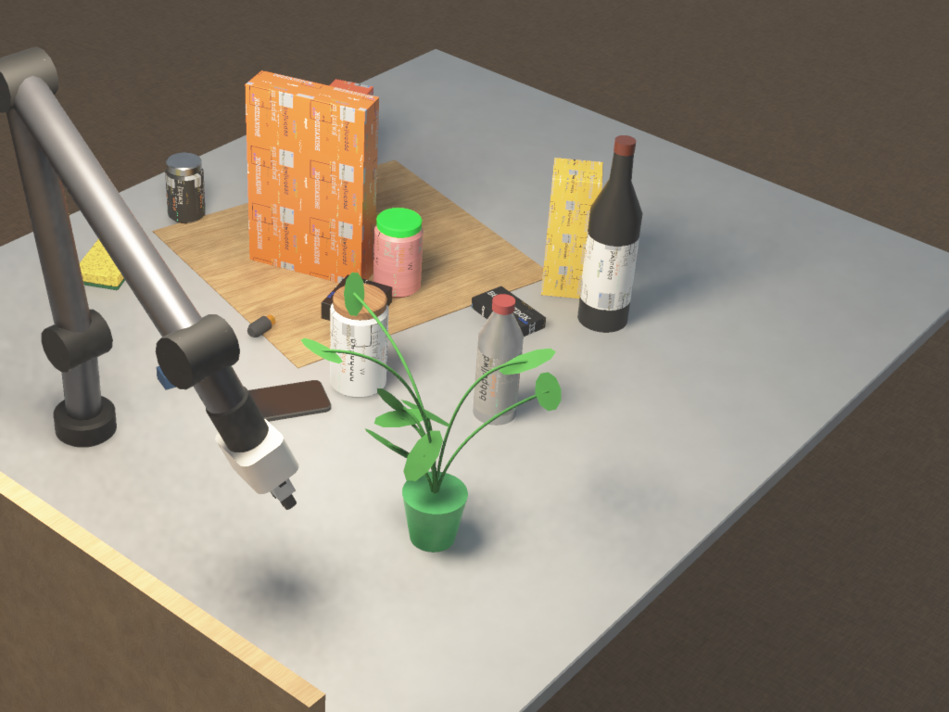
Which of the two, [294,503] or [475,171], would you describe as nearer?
[294,503]

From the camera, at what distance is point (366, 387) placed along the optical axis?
2.169 meters

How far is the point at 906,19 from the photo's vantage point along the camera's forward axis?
16.782 ft

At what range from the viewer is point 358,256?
2373mm

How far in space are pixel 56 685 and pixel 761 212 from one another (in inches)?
59.44

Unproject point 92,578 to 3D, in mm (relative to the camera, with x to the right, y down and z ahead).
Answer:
(-358, 208, 1478)

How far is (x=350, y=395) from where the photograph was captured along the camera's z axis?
2174mm

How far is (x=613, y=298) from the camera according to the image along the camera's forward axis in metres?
2.317

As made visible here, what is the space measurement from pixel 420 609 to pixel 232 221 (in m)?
0.923

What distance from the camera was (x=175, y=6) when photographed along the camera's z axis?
4844 mm

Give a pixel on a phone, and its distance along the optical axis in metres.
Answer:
(291, 400), 2.156 metres

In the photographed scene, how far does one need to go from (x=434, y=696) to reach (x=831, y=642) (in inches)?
48.54

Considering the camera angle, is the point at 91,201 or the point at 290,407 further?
the point at 290,407

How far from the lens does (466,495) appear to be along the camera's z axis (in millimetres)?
1915

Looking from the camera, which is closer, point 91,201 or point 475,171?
point 91,201

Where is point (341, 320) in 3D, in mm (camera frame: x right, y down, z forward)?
(-178, -48, 2112)

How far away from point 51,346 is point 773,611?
56.58 inches

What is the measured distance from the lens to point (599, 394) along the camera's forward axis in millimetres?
2224
